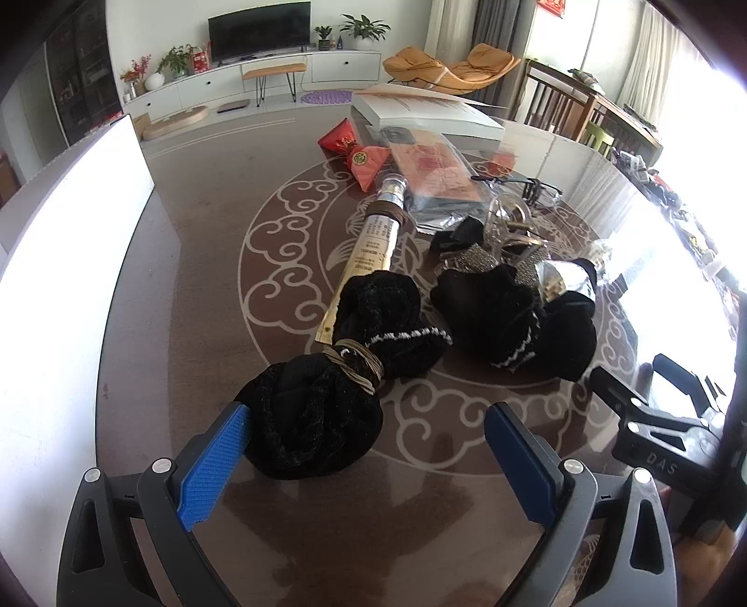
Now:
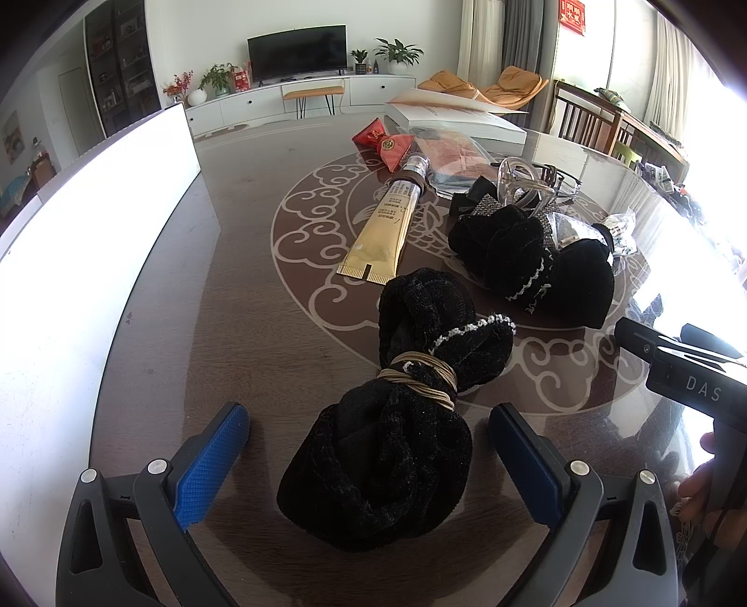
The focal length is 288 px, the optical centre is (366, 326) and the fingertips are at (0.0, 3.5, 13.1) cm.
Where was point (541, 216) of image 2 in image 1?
[528, 267]
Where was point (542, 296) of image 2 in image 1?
[525, 361]
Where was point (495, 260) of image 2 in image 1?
[482, 333]
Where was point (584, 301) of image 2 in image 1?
[565, 365]
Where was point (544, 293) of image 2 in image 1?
[527, 360]
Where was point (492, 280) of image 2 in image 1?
[476, 349]
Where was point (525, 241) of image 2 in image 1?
[515, 315]
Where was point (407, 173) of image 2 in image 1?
[384, 205]
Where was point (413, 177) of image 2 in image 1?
[390, 211]
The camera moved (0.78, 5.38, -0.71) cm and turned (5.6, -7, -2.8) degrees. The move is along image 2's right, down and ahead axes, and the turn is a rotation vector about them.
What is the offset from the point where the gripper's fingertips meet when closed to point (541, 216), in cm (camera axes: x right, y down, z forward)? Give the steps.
Same point in image 1: (528, 267)
Lens distortion: too large to triangulate
Depth by eye ≈ 15.4 cm
Right of the camera ≈ 11.5 cm
Down from the camera ≈ -7.2 cm
Offset = (right, down, depth) − fingertips = (11.5, -7.2, 15.4) − (0.0, 3.5, 13.1) = (11.5, -10.7, 2.3) cm
Between the fingers? no
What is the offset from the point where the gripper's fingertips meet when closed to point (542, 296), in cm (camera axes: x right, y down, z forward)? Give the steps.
Same point in image 1: (525, 361)
Lens distortion: too large to triangulate
Depth by eye ≈ 13.6 cm
Right of the camera ≈ 9.7 cm
Down from the camera ≈ -1.6 cm
Offset = (right, down, depth) − fingertips = (9.7, -1.6, 13.6) − (0.0, 3.5, 13.1) = (9.7, -5.1, 0.5) cm
Between the fingers? no
